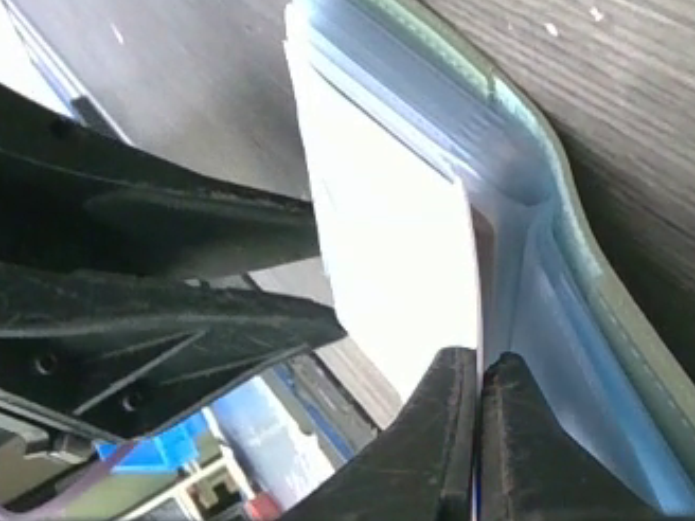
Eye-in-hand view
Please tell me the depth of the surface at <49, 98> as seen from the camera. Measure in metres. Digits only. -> 0.798
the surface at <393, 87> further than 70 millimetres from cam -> yes
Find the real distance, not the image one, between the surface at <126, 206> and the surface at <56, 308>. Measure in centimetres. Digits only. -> 3.8
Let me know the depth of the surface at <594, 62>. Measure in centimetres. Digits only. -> 12.7
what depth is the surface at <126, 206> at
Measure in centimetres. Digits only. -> 26.1
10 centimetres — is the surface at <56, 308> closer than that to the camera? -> no
